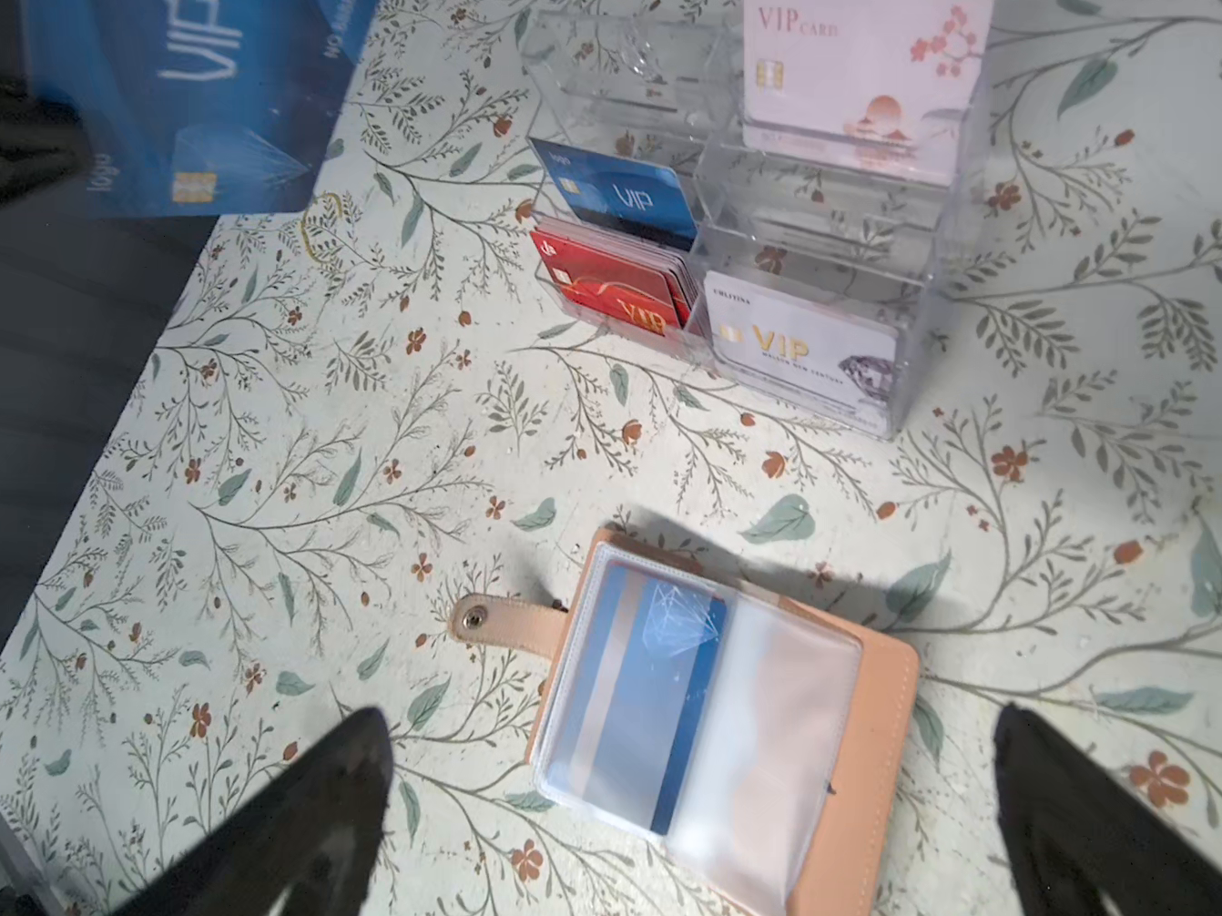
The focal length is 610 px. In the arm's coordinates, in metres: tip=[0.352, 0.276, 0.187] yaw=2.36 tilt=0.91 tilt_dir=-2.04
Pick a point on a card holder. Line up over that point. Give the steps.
Card holder: at (880, 684)
Going straight down, the gripper lands at: (840, 691)
Offset right in the picture ≈ 0.016 m
Offset up in the picture ≈ 0.003 m
Picture right, in the arm's axes = (cos(yaw), sin(yaw)) = (cos(2.36), sin(2.36)) = (-0.710, 0.704)
Picture up, in the arm's axes = (-sin(yaw), cos(yaw)) = (-0.704, -0.710)
Move = offset right × picture right + offset up × picture up = 0.016 × (-0.710, 0.704) + 0.003 × (-0.704, -0.710) = (-0.013, 0.009) m
Goal = tip + move = (0.352, 0.276) + (-0.013, 0.009) = (0.339, 0.285) m
Length of the move = √((-0.013)² + 0.009²) = 0.016 m
Lined up before moving (within 0.02 m)? 0.016 < 0.02, so yes
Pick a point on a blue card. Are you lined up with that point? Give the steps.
Blue card: at (202, 51)
Going straight down, the gripper lands at: (840, 691)
Offset right in the picture ≈ -0.084 m
Offset up in the picture ≈ 0.117 m
Picture right, in the arm's axes = (cos(yaw), sin(yaw)) = (cos(2.36), sin(2.36)) = (-0.710, 0.704)
Picture up, in the arm's axes = (-sin(yaw), cos(yaw)) = (-0.704, -0.710)
Move = offset right × picture right + offset up × picture up = -0.084 × (-0.710, 0.704) + 0.117 × (-0.704, -0.710) = (-0.023, -0.142) m
Goal = tip + move = (0.352, 0.276) + (-0.023, -0.142) = (0.329, 0.134) m
Length of the move = √((-0.023)² + (-0.142)²) = 0.144 m
Lined up (within 0.02 m)? 0.144 ≥ 0.02, so no
